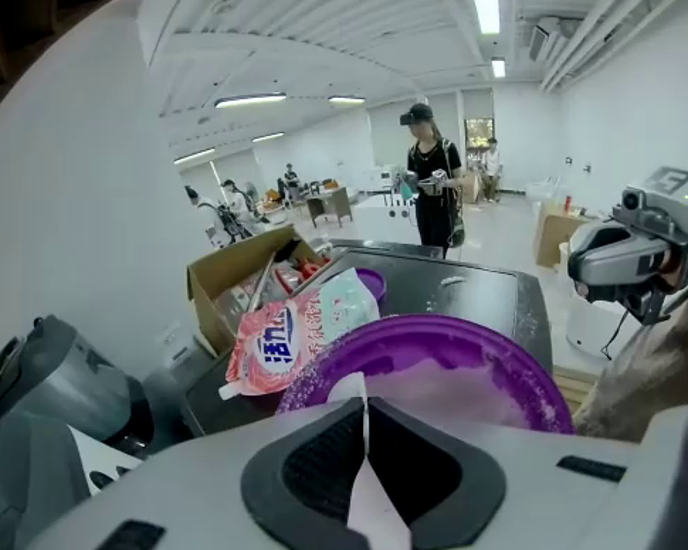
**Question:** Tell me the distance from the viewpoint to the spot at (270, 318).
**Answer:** ~42.6 cm.

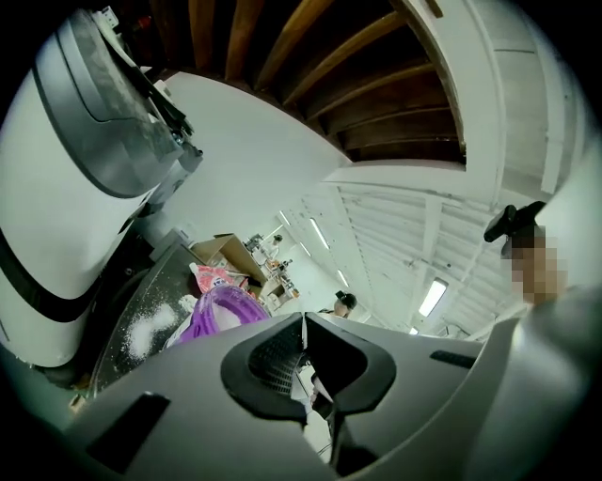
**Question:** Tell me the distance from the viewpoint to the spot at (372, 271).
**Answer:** ~317.5 cm.

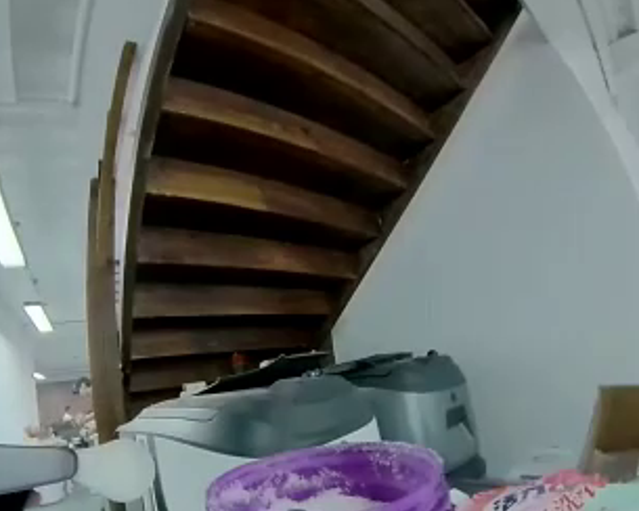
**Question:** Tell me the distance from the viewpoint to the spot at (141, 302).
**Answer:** ~128.0 cm.

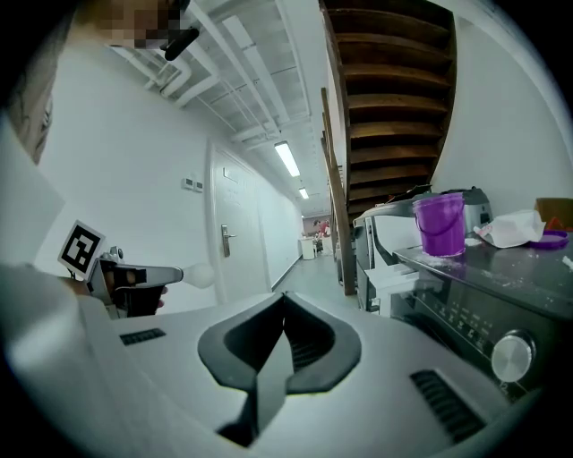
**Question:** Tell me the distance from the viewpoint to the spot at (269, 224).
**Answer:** ~260.5 cm.

